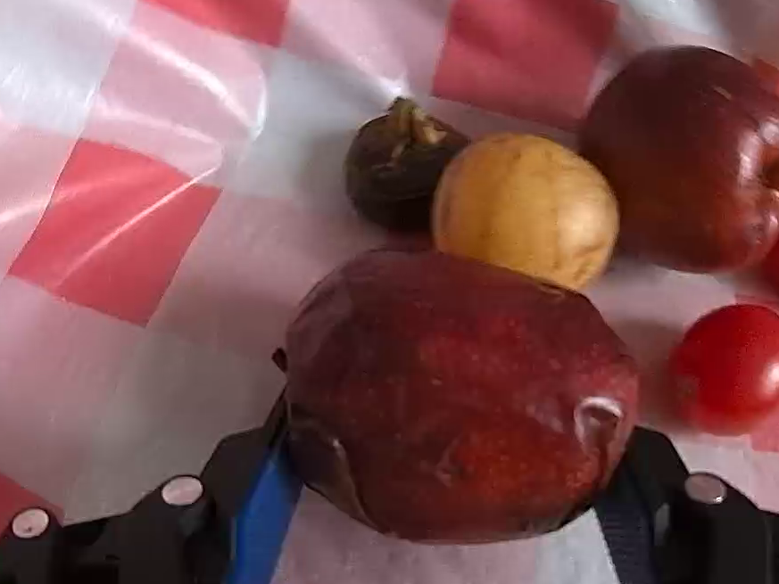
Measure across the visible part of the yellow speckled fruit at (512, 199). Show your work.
Physical span ≈ 4.3 cm
Edge pixels: (441, 179), (617, 230)
Apparent span = √((617 - 441)² + (230 - 179)²) = 183 px
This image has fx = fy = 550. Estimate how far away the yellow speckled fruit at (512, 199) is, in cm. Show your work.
Depth = focal length · physical span / apparent span = 550 · 4.3 / 183 = 12.9 cm
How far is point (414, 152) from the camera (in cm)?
15.4
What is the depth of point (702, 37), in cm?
16.9
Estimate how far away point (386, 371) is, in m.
0.07
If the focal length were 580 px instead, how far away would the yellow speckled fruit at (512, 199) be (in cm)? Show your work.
Depth = focal length · physical span / apparent span = 580 · 4.3 / 183 = 13.6 cm
